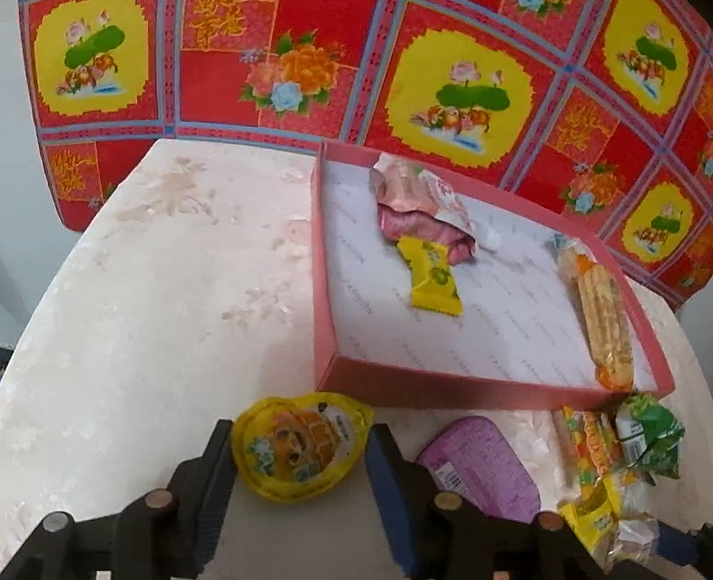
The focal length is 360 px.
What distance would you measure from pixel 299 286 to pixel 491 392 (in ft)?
0.338

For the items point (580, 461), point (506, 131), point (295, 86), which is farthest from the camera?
point (506, 131)

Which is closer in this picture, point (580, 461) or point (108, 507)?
point (108, 507)

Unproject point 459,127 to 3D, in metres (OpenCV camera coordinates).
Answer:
(0.087, -0.133, 0.262)

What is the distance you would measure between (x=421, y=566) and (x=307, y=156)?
27.3cm

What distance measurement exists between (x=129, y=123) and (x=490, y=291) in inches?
11.91

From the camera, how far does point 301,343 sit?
6.01 inches

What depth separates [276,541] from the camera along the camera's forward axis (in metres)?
0.095

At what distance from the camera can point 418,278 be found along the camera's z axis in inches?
7.32

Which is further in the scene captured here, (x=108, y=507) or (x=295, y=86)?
(x=295, y=86)

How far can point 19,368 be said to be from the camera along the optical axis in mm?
97

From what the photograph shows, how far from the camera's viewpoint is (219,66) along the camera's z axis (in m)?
0.211

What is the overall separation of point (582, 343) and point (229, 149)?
29.8cm

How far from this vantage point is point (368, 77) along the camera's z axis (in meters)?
0.231

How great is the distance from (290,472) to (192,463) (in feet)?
0.102

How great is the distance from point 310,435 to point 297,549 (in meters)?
0.042

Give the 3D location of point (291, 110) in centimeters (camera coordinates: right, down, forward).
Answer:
(-4.4, -14.0, 24.7)

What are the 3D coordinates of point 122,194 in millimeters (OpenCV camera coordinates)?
(-143, -65, 184)

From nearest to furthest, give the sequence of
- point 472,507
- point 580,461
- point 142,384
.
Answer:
point 472,507
point 142,384
point 580,461

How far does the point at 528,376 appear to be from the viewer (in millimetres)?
181

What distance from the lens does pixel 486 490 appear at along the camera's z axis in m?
0.113

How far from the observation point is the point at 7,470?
0.070 m
